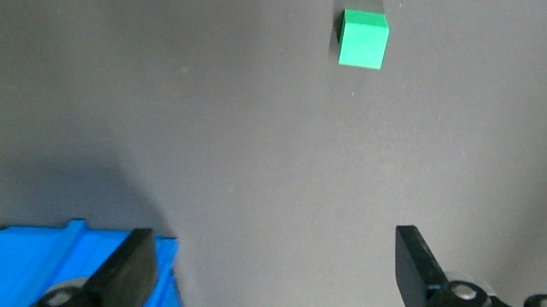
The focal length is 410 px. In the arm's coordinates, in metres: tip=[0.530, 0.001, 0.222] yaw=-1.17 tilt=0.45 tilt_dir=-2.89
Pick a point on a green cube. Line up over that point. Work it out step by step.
Green cube: at (364, 30)
Going straight down, the gripper lands at: (307, 36)
Error right in the image ≈ 0.047 m
Error up in the image ≈ 0.018 m
Image right, in the arm's axes = (cos(yaw), sin(yaw)) = (cos(-1.17), sin(-1.17)) = (0.390, -0.921)
Image up, in the arm's axes = (-sin(yaw), cos(yaw)) = (0.921, 0.390)
Move = error right × image right + error up × image up = 0.047 × (0.390, -0.921) + 0.018 × (0.921, 0.390) = (0.035, -0.036) m
New position = tip + move = (0.530, 0.001) + (0.035, -0.036) = (0.565, -0.035) m
Length of the move = √(0.035² + (-0.036)²) = 0.050 m
Lined up to begin with (within 0.02 m)? 0.050 ≥ 0.02, so no
